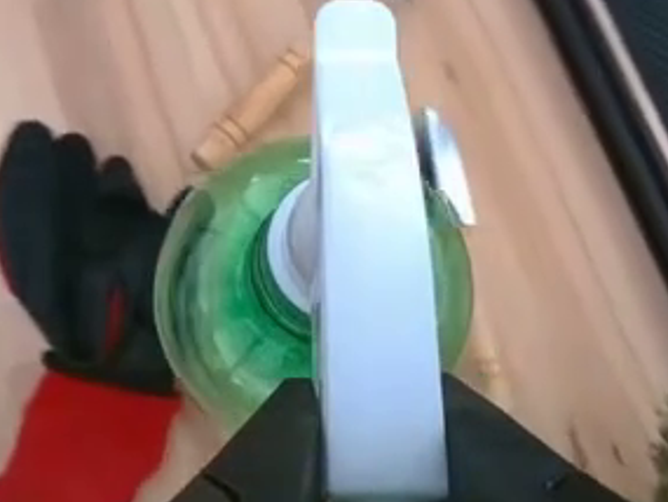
Prompt: Measure how much further back the spot at pixel (240,144) is relative to the spot at pixel (162,310). I need it in centimeters. Tell me briefly.
Response: It's 20.2 centimeters farther away.

Prompt: Range to the spot at pixel (329,256), in centimeters? Tell me briefly.
Response: About 9.4 centimeters.

Prompt: How long would a straight line from the spot at pixel (240,144) to the spot at pixel (495,221) be, in centimeters? Tell me briefly.
Response: Straight line: 14.3 centimeters.

